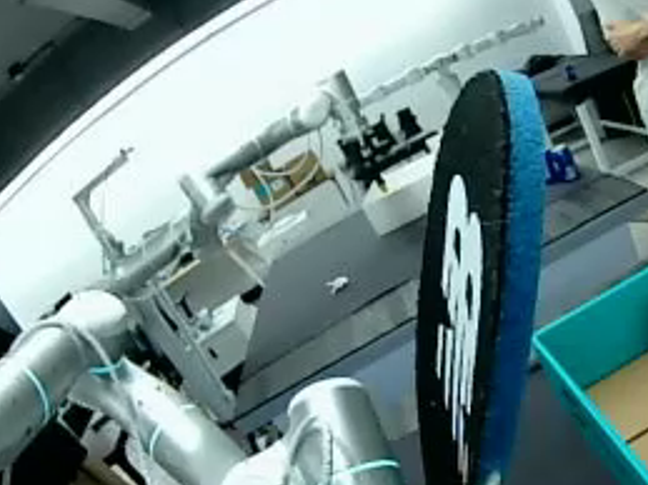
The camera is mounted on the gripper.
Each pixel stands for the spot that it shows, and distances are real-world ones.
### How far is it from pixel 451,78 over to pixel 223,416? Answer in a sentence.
The Euclidean distance from pixel 451,78 to pixel 223,416 measures 2.92 m.

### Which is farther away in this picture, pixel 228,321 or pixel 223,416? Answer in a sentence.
Between pixel 228,321 and pixel 223,416, the more distant from the lens is pixel 228,321.

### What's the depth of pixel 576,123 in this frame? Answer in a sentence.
The estimated depth of pixel 576,123 from the camera is 4.28 m.

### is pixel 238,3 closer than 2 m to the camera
No

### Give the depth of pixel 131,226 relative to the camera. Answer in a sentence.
In camera coordinates, pixel 131,226 has a depth of 4.91 m.

